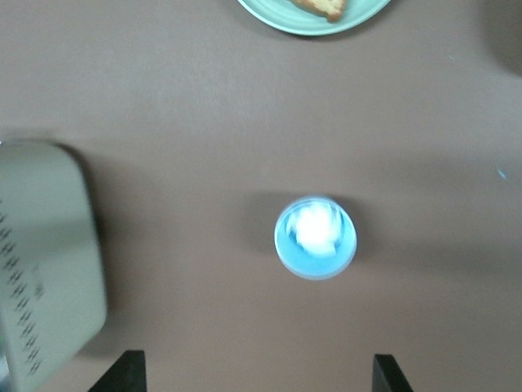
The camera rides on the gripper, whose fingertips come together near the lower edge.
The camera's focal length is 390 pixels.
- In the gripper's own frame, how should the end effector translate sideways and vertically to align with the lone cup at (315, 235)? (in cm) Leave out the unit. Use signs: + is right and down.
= 4.4, -3.2
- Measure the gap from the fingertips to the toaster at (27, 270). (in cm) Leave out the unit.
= 29.4
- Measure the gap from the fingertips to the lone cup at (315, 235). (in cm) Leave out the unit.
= 26.9
